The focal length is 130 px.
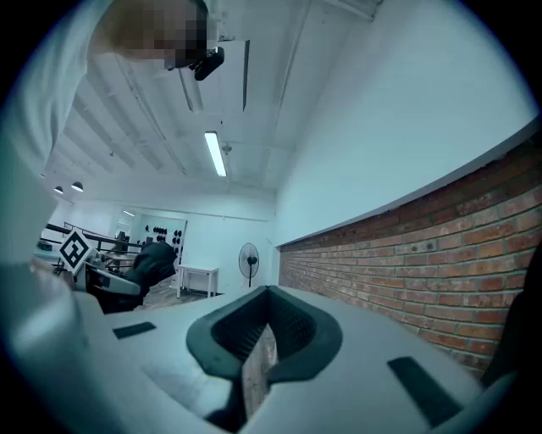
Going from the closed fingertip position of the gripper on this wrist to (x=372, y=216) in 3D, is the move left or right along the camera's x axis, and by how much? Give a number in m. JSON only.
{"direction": "right", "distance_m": 0.691}

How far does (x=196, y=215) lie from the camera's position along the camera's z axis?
128.77 inches

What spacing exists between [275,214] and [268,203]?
0.425 metres

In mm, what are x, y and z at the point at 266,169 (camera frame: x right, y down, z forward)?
(-98, -1216, 2980)

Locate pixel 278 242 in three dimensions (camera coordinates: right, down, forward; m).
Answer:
(0.178, 0.518, 2.885)

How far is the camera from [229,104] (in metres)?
1.231

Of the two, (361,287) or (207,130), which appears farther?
(207,130)

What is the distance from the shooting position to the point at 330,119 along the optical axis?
1.062m

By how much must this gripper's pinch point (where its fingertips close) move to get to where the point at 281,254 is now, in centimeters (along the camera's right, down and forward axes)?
(27.3, 78.9, 287.0)

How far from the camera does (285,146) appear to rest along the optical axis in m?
2.288

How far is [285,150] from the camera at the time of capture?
2.289 meters

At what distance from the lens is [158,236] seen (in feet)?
9.726

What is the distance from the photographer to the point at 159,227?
303.2 centimetres

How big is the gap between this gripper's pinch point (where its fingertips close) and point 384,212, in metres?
0.888

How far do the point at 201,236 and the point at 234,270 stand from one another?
1.258 meters

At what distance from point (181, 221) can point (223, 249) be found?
1.471 m

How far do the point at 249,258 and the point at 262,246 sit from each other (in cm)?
64.6

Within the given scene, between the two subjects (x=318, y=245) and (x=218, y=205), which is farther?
(x=218, y=205)

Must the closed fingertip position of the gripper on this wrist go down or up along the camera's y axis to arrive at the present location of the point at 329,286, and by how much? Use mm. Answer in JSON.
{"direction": "down", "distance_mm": 579}

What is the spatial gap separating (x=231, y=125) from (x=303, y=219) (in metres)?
2.176

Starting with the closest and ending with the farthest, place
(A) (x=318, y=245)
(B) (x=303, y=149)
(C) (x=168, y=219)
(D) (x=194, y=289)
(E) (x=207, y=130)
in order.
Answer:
(A) (x=318, y=245), (B) (x=303, y=149), (E) (x=207, y=130), (D) (x=194, y=289), (C) (x=168, y=219)

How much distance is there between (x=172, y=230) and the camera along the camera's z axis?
3079 mm

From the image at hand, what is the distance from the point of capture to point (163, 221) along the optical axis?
309.9cm

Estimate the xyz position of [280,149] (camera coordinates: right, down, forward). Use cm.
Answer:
(19.9, -133.8, 227.7)

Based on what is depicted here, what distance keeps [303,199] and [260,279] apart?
2.337 metres

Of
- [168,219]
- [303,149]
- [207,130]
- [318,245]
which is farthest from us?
[168,219]

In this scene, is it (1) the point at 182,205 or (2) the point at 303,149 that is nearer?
(2) the point at 303,149
